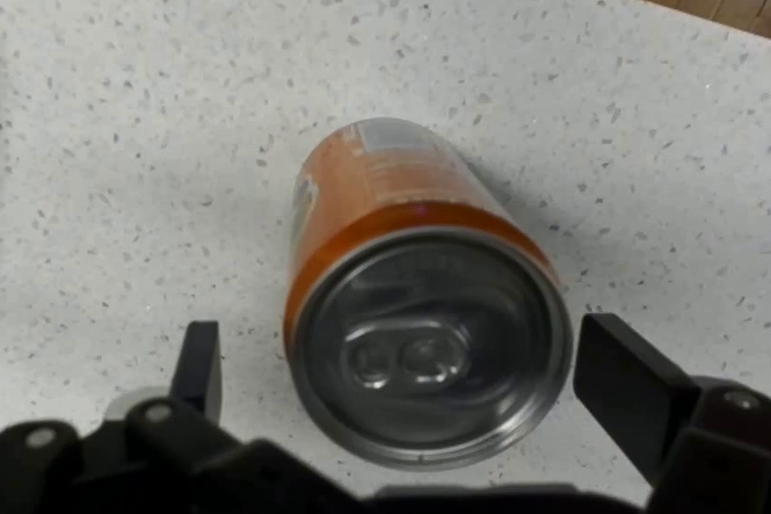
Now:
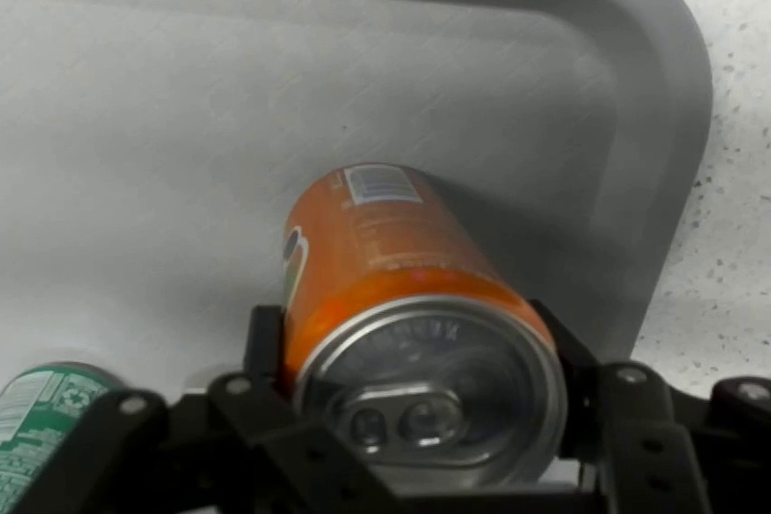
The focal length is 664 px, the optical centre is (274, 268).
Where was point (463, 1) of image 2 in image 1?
out of view
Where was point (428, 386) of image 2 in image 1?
moved
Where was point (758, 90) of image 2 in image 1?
[32, 36]
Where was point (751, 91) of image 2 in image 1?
[26, 36]
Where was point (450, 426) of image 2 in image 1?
moved
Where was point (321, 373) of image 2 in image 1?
moved
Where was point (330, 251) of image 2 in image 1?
moved
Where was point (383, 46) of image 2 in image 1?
out of view
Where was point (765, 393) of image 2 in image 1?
on the gripper
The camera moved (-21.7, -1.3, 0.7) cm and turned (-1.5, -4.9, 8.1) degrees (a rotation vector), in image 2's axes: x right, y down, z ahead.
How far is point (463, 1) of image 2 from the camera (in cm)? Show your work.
Same point in image 1: out of view, so can't triangulate
Depth ≈ 19.7 cm
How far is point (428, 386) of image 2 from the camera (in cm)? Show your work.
Same point in image 1: it moved, so can't triangulate
Depth ≈ 13.4 cm
